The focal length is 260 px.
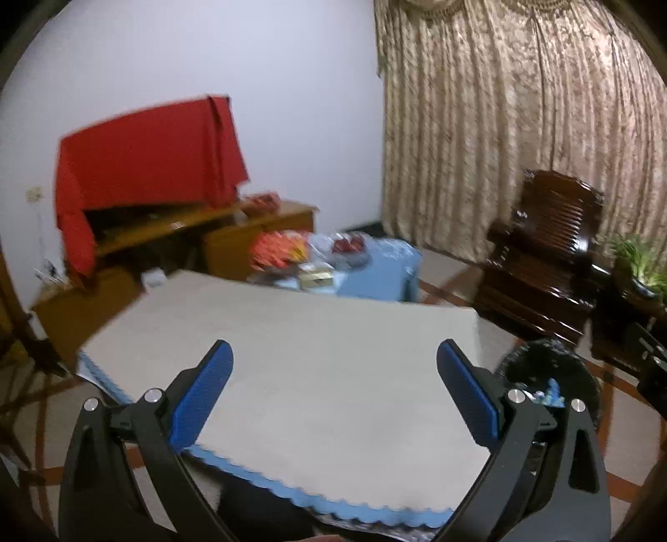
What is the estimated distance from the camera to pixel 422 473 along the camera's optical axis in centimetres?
32.4

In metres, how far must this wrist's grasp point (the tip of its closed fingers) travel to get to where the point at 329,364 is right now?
0.495

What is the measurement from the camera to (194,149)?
1.193m

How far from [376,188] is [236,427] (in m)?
2.728

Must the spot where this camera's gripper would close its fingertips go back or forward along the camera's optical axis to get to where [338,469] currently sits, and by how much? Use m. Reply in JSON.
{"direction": "forward", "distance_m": 0.221}

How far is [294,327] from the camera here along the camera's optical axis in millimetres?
722

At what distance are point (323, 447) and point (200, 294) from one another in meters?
0.759

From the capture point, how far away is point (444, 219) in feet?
7.644

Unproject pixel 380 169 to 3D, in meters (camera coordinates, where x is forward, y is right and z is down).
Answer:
(2.683, 0.503, -1.172)

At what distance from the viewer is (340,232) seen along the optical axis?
2.626m

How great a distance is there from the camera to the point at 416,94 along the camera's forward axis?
2031 millimetres

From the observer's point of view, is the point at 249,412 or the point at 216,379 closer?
the point at 216,379

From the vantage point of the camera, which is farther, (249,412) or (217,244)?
(217,244)

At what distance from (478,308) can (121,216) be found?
2290mm

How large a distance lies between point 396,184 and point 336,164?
0.748 metres

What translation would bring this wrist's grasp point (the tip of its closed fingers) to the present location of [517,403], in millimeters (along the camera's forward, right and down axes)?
(-70, 60, 8)

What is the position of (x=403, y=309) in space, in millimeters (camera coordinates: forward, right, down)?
(776, 213, 112)

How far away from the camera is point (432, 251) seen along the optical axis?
8.248 feet

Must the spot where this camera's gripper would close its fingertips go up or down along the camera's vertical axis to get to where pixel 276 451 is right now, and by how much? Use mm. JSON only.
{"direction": "down", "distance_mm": 294}

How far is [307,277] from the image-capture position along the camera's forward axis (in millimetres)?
892

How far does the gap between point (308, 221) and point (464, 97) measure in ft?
6.021

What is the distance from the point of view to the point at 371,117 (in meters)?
2.336

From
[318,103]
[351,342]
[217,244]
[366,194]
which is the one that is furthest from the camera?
[366,194]

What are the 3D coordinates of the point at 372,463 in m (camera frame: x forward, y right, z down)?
(0.358, 0.064, 0.333)

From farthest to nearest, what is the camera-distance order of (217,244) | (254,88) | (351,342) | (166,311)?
1. (254,88)
2. (217,244)
3. (166,311)
4. (351,342)

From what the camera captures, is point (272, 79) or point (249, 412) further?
point (272, 79)

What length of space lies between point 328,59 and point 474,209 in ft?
6.457
